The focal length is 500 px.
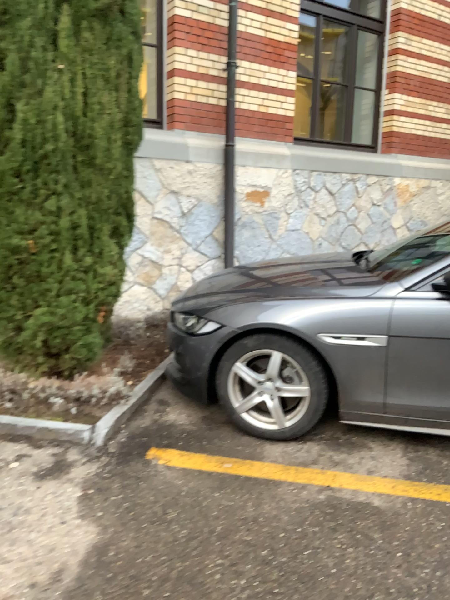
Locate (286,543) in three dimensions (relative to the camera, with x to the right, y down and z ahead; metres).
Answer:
(0.25, 1.01, 2.03)

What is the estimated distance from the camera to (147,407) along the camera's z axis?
10.6 ft

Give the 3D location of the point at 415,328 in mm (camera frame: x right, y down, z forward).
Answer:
(962, 175, 2531)

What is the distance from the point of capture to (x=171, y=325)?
121 inches

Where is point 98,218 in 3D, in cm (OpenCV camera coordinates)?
(-79, -47, 316)

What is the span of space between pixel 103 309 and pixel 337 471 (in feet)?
5.90

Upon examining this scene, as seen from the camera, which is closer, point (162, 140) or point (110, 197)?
point (110, 197)

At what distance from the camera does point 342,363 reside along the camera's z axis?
2672mm

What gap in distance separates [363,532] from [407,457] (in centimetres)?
70

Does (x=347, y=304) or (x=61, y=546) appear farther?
(x=347, y=304)

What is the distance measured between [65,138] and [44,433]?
1.68m

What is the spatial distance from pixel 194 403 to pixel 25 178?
1.72m

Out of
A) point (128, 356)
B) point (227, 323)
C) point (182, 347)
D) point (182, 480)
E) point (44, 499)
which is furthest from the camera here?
point (128, 356)

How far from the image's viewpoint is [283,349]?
9.03 ft

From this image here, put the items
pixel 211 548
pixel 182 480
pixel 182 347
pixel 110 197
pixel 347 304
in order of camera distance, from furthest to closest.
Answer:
pixel 110 197, pixel 182 347, pixel 347 304, pixel 182 480, pixel 211 548

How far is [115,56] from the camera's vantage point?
2979 mm

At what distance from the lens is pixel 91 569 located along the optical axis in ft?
6.16

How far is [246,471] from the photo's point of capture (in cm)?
255

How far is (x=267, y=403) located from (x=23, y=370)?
154 cm

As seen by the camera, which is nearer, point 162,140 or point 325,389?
point 325,389

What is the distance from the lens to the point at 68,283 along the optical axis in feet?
9.91

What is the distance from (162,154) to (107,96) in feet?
6.46

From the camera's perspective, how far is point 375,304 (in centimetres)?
259
